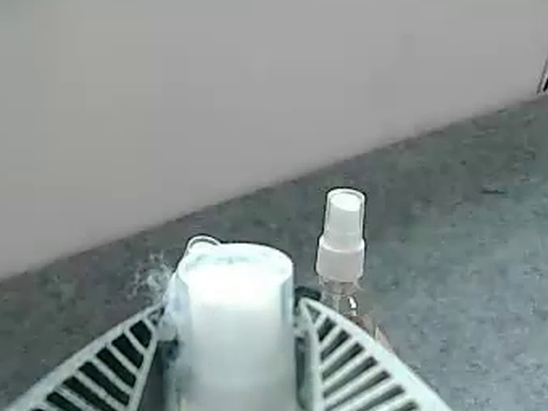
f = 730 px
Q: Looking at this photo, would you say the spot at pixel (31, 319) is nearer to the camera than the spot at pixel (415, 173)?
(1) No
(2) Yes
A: (2) Yes
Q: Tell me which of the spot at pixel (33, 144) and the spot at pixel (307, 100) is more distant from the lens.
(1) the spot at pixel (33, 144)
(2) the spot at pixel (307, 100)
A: (2) the spot at pixel (307, 100)
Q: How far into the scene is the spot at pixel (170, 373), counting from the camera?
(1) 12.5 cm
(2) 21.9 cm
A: (1) 12.5 cm
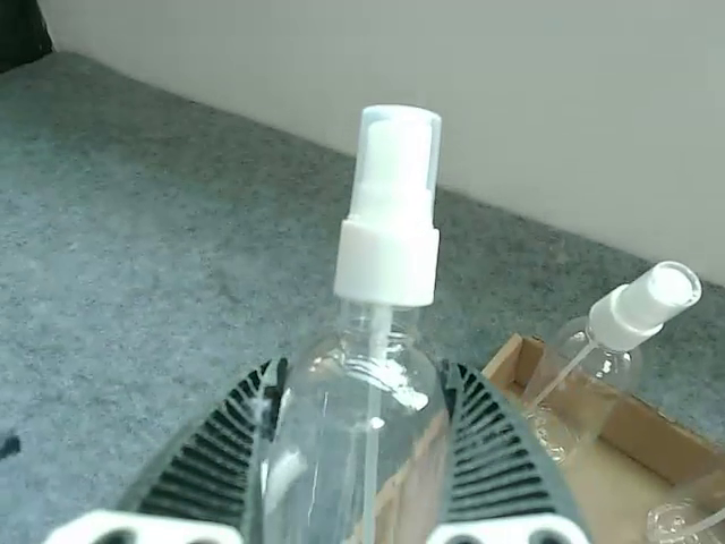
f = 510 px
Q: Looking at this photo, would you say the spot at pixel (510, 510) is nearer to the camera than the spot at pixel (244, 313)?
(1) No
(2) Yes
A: (2) Yes
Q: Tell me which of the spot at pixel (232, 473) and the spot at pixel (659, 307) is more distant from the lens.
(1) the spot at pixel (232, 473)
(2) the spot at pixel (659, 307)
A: (2) the spot at pixel (659, 307)
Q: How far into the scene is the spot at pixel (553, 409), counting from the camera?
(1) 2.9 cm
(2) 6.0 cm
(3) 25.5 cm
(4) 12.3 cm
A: (3) 25.5 cm
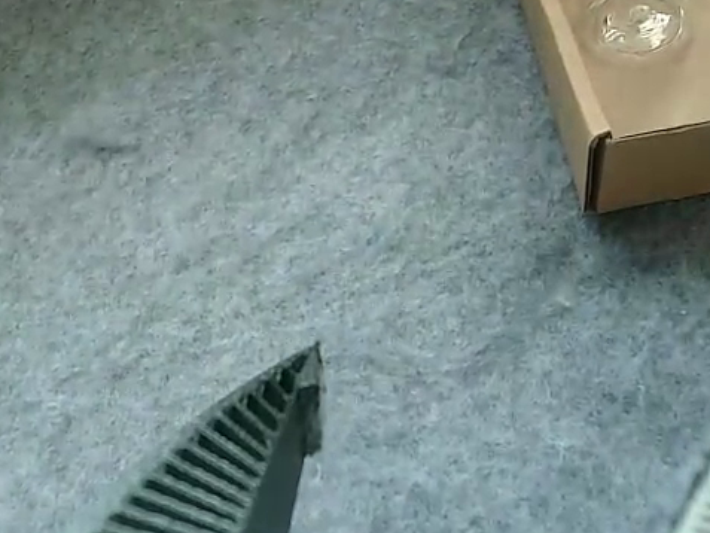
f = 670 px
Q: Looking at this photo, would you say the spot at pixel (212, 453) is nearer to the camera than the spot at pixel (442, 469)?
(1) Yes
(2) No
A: (1) Yes
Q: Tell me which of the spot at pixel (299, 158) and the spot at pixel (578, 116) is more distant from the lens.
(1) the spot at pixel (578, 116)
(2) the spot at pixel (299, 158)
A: (2) the spot at pixel (299, 158)
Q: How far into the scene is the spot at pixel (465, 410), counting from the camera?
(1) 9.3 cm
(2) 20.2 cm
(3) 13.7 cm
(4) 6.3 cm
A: (2) 20.2 cm
